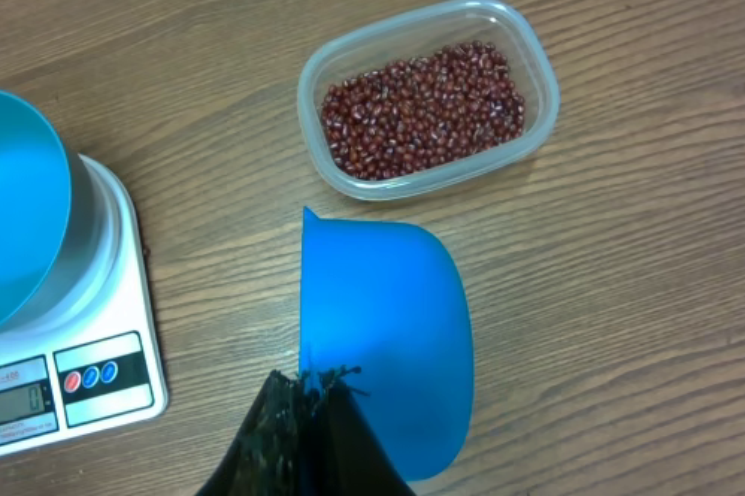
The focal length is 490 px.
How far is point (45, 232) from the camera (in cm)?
35.7
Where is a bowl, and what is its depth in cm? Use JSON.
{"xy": [469, 18], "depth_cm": 32.9}
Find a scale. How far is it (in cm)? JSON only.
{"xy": [58, 378], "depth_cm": 34.9}
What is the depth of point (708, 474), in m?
0.305
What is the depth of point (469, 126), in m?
0.327
